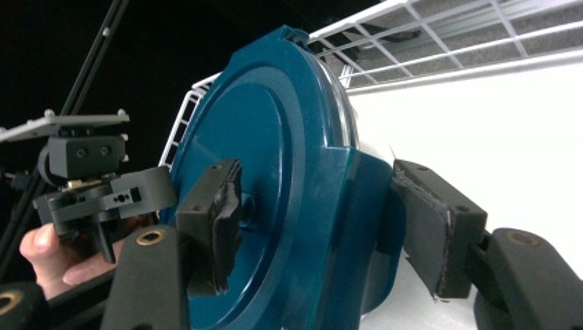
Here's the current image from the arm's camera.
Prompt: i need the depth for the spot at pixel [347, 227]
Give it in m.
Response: Roughly 0.064 m from the viewpoint.

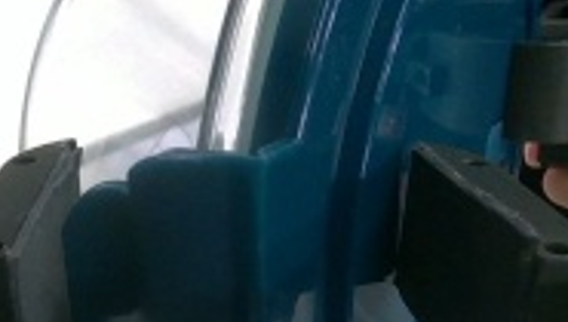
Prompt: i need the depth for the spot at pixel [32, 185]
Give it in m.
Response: Roughly 0.090 m from the viewpoint.

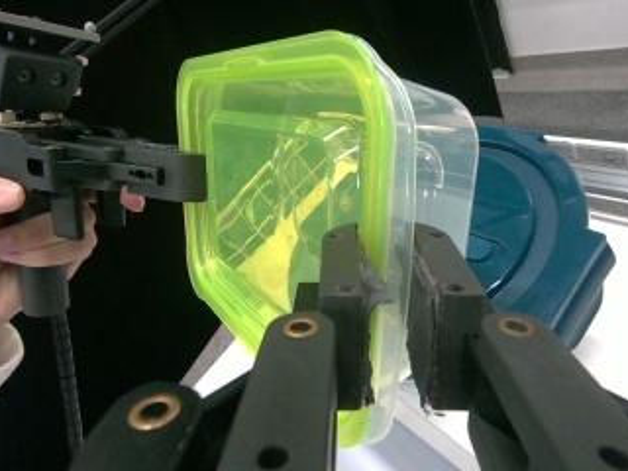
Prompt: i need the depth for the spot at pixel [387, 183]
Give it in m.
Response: Roughly 0.088 m from the viewpoint.

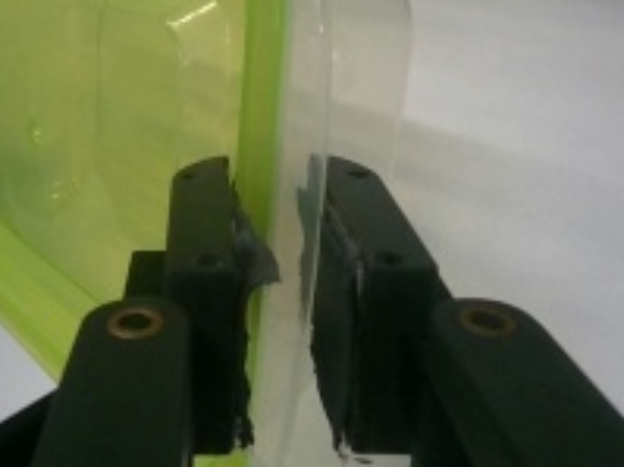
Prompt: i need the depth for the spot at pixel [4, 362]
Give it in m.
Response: Roughly 0.237 m from the viewpoint.

